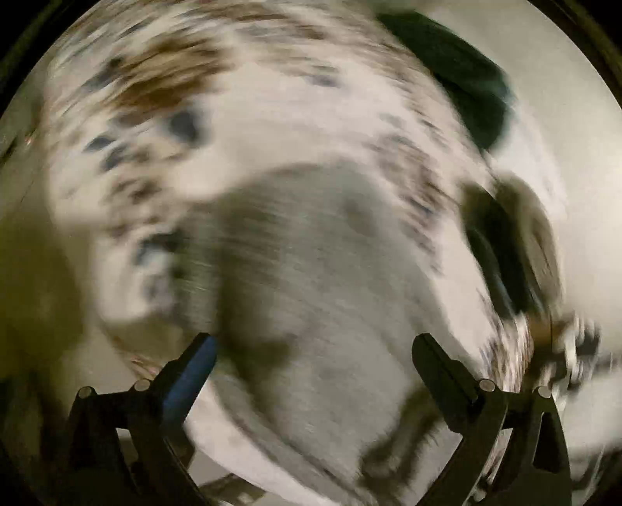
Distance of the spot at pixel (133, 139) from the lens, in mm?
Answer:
Looks like 151 millimeters.
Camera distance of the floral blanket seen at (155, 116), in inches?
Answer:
Looks like 6.4 inches.
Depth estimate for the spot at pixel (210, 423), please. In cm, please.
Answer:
I'd say 13.8 centimeters.
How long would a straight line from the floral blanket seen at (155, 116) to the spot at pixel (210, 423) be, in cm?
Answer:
~27.7 centimeters
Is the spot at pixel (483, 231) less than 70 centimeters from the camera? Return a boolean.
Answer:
true
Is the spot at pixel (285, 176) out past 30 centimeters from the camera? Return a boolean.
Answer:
false
